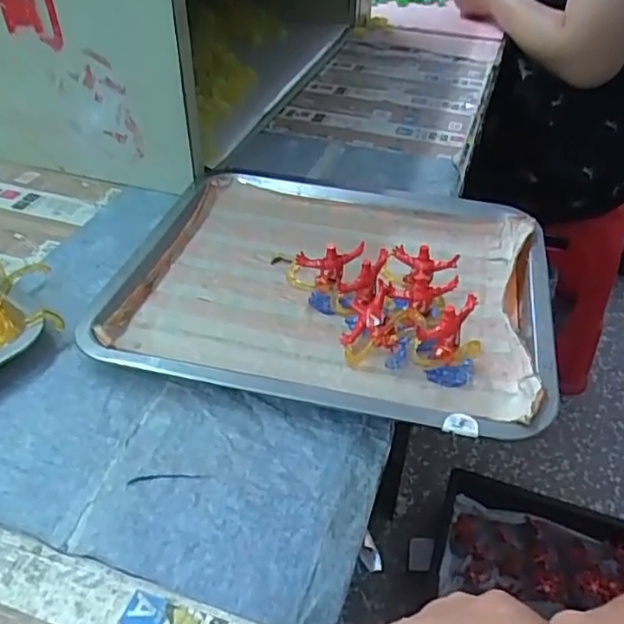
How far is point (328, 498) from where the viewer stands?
32.9cm

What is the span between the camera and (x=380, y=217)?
534 mm

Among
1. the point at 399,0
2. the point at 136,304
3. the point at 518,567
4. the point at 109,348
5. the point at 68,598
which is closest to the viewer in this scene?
the point at 68,598

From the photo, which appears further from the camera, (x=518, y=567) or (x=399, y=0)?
(x=399, y=0)

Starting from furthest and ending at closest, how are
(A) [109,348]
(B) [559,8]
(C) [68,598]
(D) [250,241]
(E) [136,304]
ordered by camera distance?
(B) [559,8] → (D) [250,241] → (E) [136,304] → (A) [109,348] → (C) [68,598]

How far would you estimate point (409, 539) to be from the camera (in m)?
1.026

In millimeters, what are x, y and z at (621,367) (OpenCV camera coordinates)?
(725, 131, 1377)

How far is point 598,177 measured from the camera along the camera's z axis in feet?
3.235

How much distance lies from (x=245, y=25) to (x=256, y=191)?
1.598 feet

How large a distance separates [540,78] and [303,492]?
85.9 cm

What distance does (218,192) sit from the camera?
1.823ft

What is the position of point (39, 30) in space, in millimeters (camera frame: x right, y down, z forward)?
(-233, -241, 514)

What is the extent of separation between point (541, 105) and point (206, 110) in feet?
1.896

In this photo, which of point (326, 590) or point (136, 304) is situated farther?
point (136, 304)

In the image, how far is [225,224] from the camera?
532 mm

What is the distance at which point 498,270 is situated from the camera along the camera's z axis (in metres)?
0.482

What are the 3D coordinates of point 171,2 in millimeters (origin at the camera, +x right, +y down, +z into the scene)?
(-110, -243, 468)

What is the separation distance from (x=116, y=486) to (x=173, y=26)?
1.180 ft

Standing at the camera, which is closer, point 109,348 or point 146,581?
point 146,581

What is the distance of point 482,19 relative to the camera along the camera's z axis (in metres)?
1.017

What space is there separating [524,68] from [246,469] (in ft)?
2.942

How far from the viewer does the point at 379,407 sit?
1.146ft

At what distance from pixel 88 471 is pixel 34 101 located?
0.388 metres
